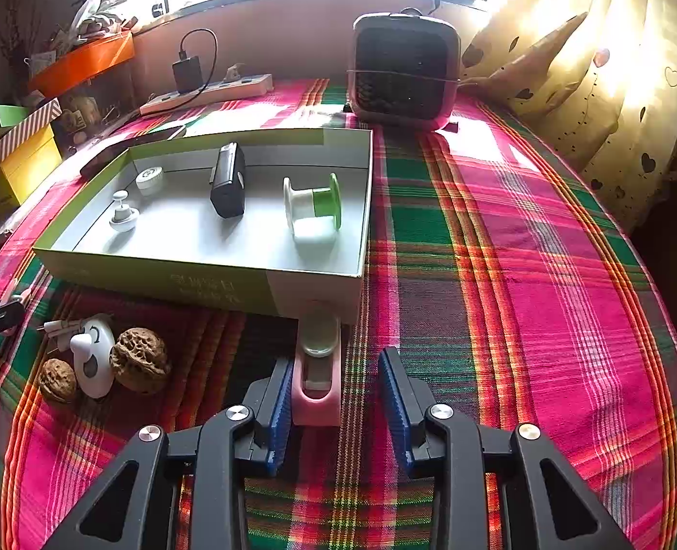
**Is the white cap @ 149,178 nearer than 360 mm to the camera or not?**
yes

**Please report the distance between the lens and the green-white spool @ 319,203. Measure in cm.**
16.7 cm or so.

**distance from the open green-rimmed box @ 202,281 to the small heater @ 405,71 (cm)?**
~27.3 cm

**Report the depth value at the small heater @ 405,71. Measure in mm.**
244 mm.

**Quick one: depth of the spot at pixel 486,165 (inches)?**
The spot at pixel 486,165 sits about 9.9 in away.

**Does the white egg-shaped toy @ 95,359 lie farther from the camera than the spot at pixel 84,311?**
no

